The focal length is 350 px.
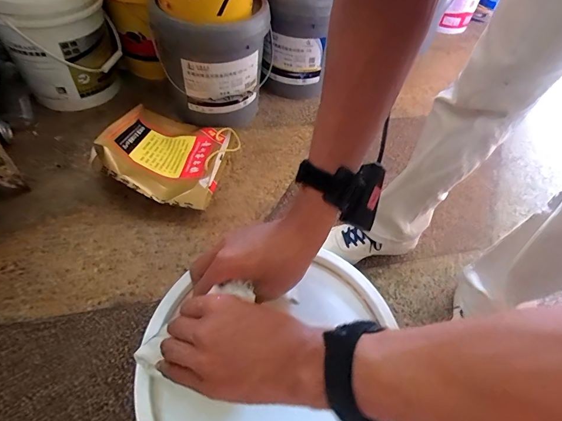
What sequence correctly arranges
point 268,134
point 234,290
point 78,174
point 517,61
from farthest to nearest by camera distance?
point 268,134, point 78,174, point 517,61, point 234,290

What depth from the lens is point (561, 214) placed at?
496mm

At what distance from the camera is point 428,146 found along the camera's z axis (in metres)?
0.593

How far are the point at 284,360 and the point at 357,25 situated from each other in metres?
0.274

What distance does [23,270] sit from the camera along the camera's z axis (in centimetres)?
76.0

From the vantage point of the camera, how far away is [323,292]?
449 millimetres

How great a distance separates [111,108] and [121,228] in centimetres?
46.1

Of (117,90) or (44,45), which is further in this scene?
(117,90)

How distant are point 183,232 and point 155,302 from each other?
0.173m

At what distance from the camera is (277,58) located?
3.364 ft

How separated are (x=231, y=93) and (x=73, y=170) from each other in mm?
458

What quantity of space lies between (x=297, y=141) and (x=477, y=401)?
0.904m

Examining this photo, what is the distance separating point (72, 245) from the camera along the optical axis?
797 millimetres

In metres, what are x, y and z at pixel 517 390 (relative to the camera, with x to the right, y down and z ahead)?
(0.094, 0.071, 0.141)

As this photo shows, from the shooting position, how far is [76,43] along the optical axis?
2.951 feet

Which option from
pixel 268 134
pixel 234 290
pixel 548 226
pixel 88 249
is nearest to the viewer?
pixel 234 290

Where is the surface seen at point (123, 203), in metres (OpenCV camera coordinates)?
(-0.379, -0.020, 0.861)

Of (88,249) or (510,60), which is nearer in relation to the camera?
(510,60)

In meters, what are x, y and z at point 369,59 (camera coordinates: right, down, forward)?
(0.075, -0.128, 0.284)

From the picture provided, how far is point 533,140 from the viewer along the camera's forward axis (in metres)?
1.072

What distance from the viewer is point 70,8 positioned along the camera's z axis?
858 millimetres

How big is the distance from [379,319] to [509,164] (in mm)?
893

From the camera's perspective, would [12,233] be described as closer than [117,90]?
Yes
